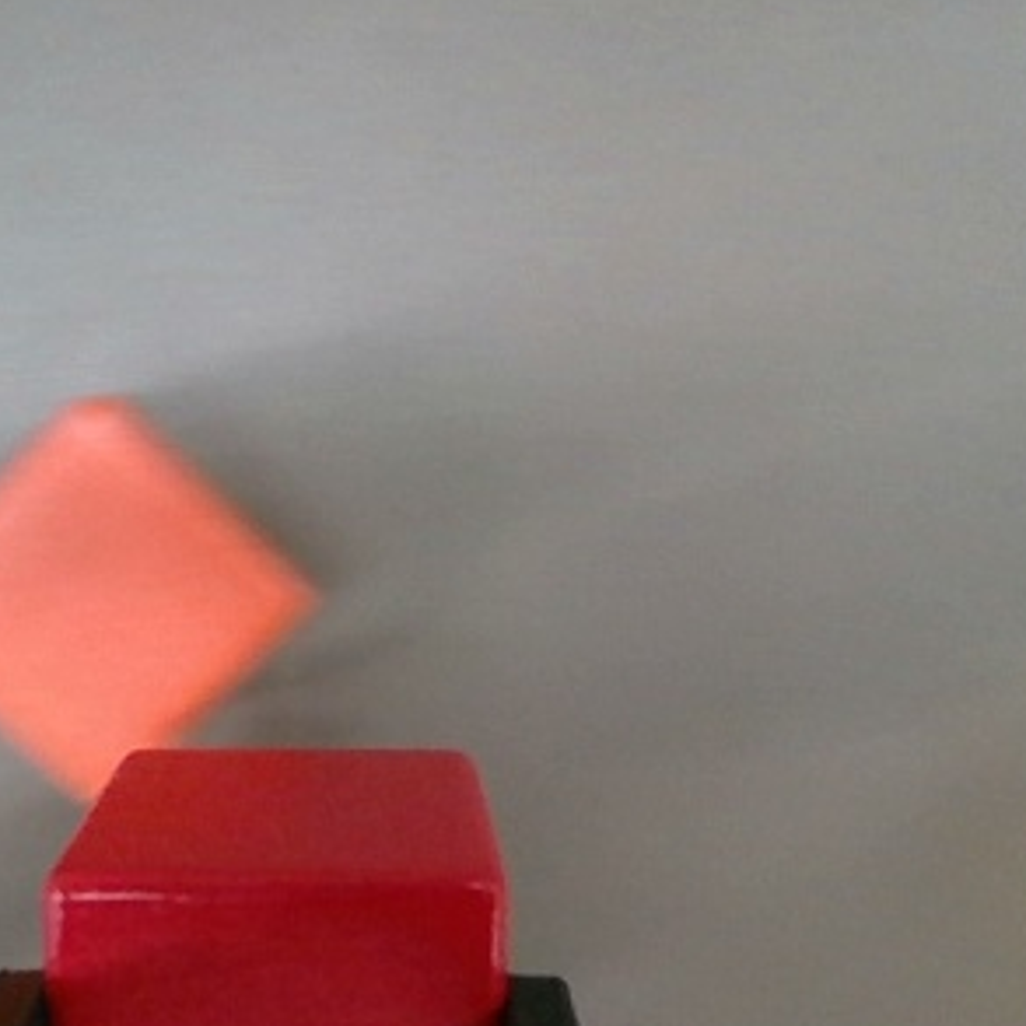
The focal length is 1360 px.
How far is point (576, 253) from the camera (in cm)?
27.7
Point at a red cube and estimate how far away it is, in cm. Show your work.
Pixel: (274, 1024)
Endpoints: (54, 1020), (498, 1020)
Span in pixels = 498 − 54 = 444 px
Real span ≈ 4.9 cm
Distance from the camera = focal length × real span ÷ span in pixels = 1360 × 4.9 ÷ 444 = 15.0 cm
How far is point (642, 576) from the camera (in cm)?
28.7
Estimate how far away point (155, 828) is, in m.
0.163
